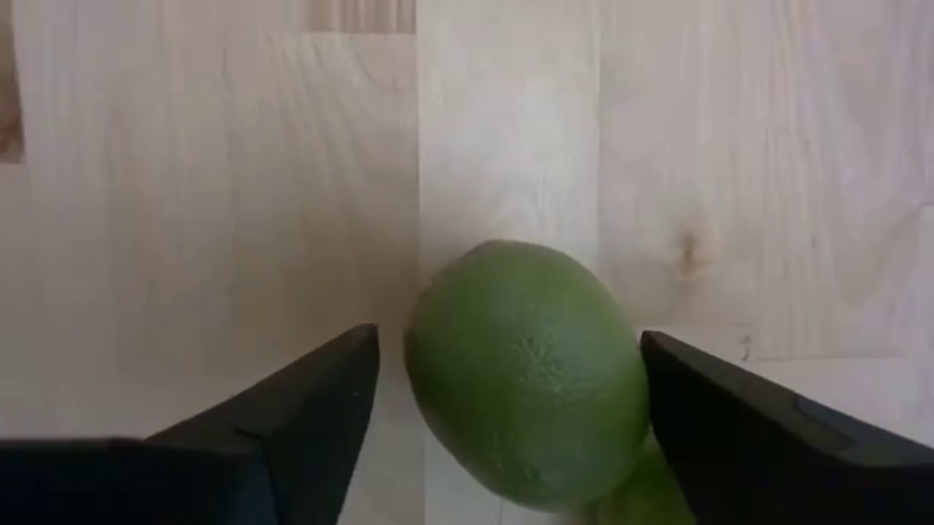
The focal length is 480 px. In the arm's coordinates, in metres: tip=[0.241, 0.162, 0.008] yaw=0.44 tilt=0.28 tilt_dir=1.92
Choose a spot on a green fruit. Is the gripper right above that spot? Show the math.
Green fruit: at (523, 359)
Spot straight below the gripper: (516, 346)
Offset right in the picture ≈ -0.001 m
Offset up in the picture ≈ 0.004 m
Picture right, in the arm's axes = (cos(yaw), sin(yaw)) = (cos(0.44), sin(0.44)) = (0.905, 0.426)
Picture up, in the arm's axes = (-sin(yaw), cos(yaw)) = (-0.426, 0.905)
Move = offset right * picture right + offset up * picture up = -0.001 * (0.905, 0.426) + 0.004 * (-0.426, 0.905) = (-0.003, 0.003) m
Target = tip + move = (0.241, 0.162) + (-0.003, 0.003) = (0.238, 0.165) m
Distance to move = sqrt((-0.003)^2 + 0.003^2) = 0.004 m
Lined up (within 0.02 m)? 0.004 < 0.02, so yes
